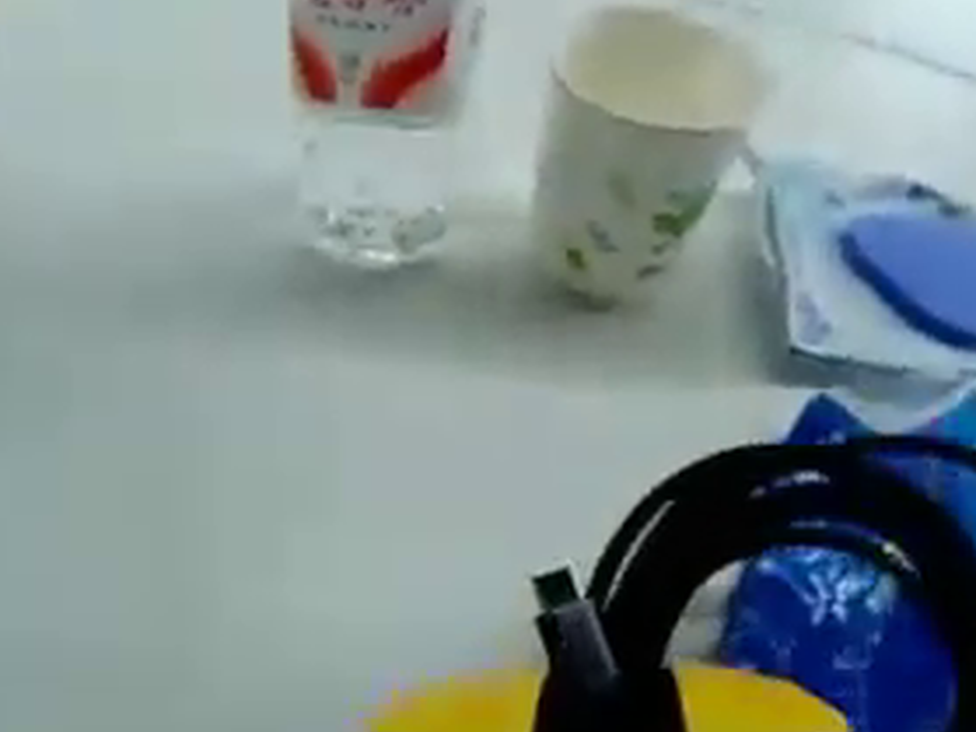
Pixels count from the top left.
closer: the blue flowered packet at [816, 621] or the blue lid ... the blue flowered packet
viewer distance to the white paper cup ... 23.1 cm
the white paper cup breadth ... 5.3 cm
